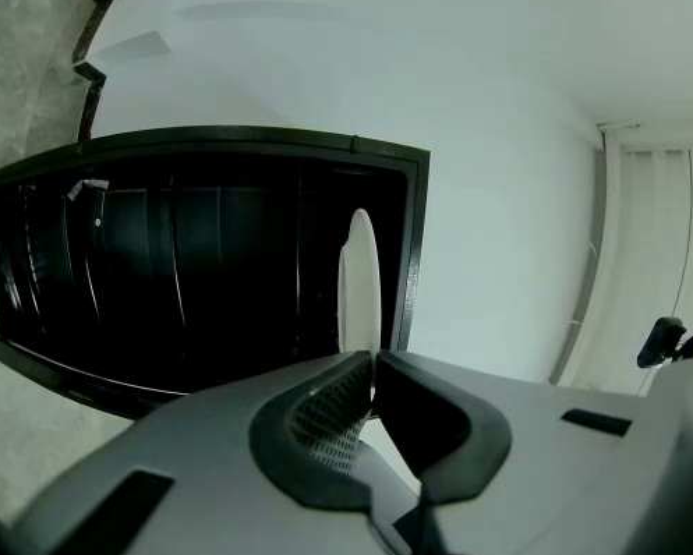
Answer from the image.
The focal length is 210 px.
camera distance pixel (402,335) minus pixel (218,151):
4.9 in.
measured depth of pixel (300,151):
8.9 in.
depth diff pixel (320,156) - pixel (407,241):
-2.2 in.
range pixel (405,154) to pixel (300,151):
5.4 in.
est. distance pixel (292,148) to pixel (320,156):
1.4 in.
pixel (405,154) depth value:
9.7 in.
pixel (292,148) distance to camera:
8.7 in.
